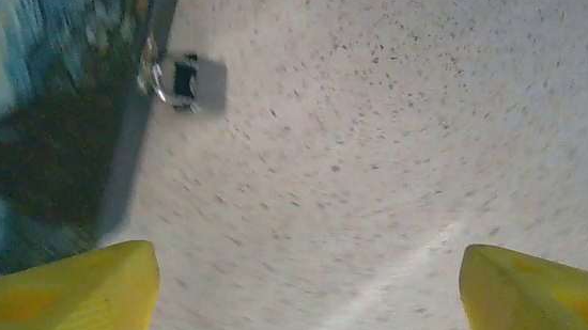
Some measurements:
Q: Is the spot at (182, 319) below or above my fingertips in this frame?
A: below
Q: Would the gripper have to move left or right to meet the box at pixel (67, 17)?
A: left
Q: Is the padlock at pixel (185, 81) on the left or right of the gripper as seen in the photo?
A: left
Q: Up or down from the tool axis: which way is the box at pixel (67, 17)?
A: up
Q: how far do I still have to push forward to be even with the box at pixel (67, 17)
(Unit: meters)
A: 0.084 meters
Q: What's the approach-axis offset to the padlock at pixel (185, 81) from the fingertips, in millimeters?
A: 121 millimeters
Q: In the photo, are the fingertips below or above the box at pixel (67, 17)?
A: below
